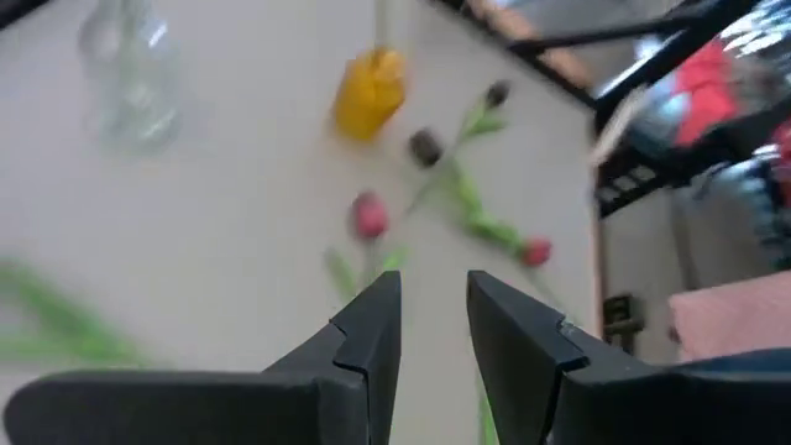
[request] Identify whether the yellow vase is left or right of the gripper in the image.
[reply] To bring the tool in line with the yellow vase, nudge it left.
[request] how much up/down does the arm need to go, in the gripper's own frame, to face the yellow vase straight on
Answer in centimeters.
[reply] Looking through the wrist camera, the vertical separation between the gripper's forward line and the yellow vase is 4.4 cm up.
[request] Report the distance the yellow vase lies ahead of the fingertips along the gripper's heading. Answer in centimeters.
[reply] The approach depth from the fingertips to the yellow vase is about 34.7 cm.
